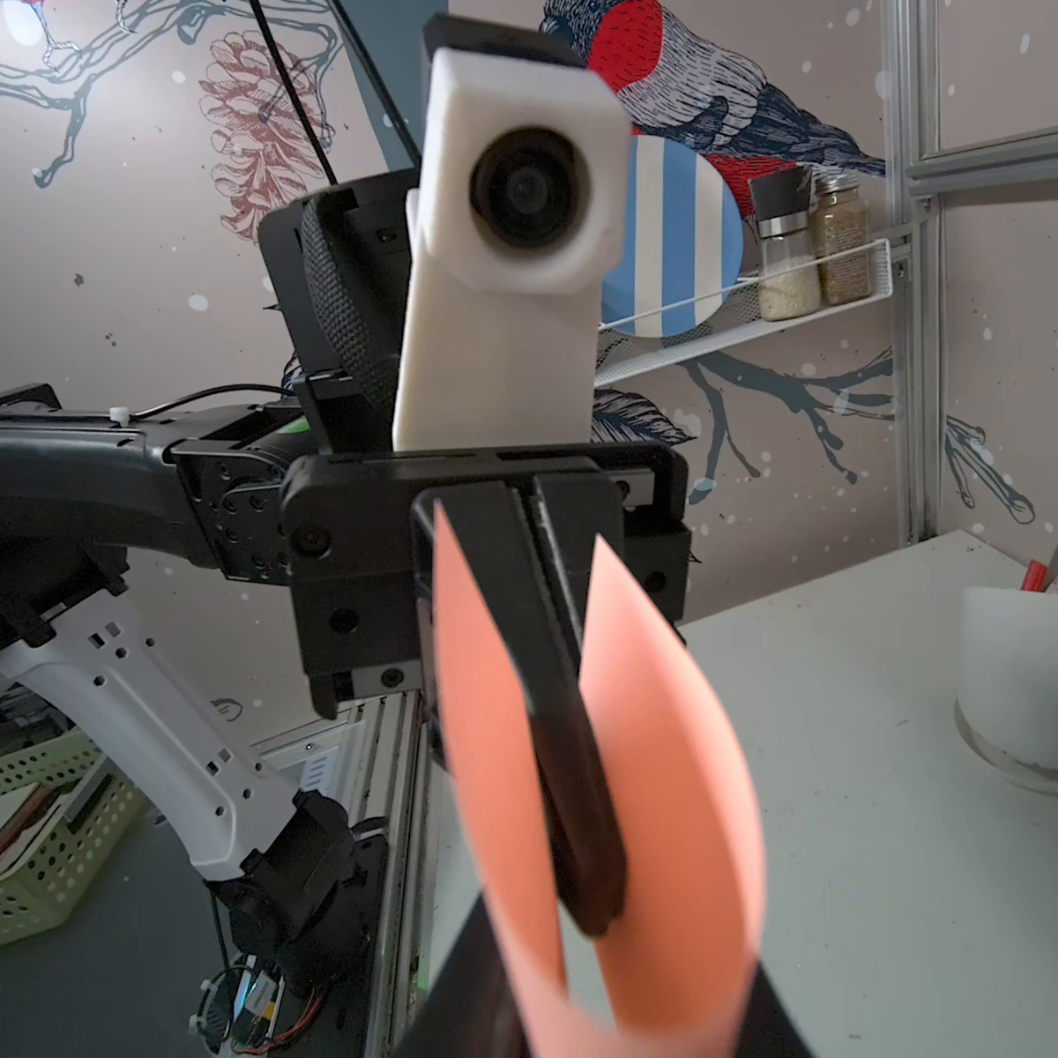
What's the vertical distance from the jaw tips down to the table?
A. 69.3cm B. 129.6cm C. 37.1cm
C
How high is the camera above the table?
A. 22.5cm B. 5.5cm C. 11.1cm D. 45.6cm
D
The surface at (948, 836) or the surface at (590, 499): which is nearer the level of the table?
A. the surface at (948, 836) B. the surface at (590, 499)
A
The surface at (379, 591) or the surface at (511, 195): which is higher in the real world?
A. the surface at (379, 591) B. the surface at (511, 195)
B
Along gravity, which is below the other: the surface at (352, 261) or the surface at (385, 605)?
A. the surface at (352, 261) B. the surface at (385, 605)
B
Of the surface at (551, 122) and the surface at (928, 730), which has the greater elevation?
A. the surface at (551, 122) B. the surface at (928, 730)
A
